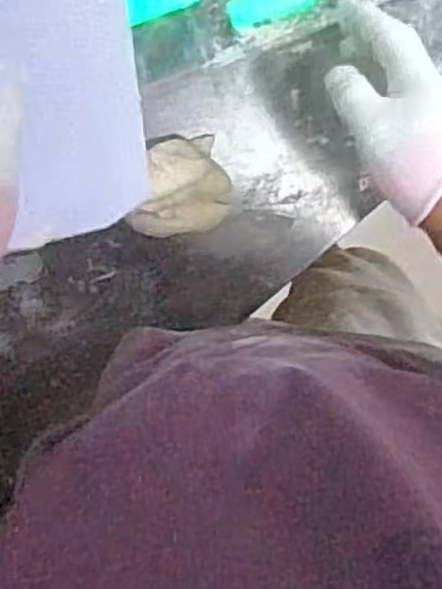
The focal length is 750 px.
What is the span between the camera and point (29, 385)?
0.639 meters

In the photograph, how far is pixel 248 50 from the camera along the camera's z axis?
0.566 metres

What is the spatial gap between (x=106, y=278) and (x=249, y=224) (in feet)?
0.424

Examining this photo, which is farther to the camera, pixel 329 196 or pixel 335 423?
pixel 329 196

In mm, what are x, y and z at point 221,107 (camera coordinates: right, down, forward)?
(0, -156, 617)

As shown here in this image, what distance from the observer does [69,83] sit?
43.9cm

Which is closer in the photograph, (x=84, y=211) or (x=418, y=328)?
(x=84, y=211)

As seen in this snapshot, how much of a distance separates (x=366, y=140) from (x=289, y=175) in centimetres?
17.1

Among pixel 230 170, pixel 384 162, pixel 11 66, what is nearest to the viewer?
pixel 11 66

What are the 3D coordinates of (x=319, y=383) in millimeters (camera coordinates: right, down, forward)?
(46, 41, 354)

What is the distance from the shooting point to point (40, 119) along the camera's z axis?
1.427 ft

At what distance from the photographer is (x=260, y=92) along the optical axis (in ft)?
2.013

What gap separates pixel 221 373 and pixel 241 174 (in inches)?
11.63

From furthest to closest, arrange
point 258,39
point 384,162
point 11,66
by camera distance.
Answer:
point 258,39 > point 384,162 > point 11,66

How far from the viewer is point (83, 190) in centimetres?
48.8

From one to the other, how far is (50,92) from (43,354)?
270mm

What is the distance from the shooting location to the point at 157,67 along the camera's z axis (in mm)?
560

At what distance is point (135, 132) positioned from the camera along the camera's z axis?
1.647ft

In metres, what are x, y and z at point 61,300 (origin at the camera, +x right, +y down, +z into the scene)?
(-0.132, 0.004, 0.641)

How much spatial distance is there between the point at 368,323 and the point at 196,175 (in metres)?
0.214

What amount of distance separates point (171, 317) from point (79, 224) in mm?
172

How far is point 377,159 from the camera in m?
0.461

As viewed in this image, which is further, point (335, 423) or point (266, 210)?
point (266, 210)
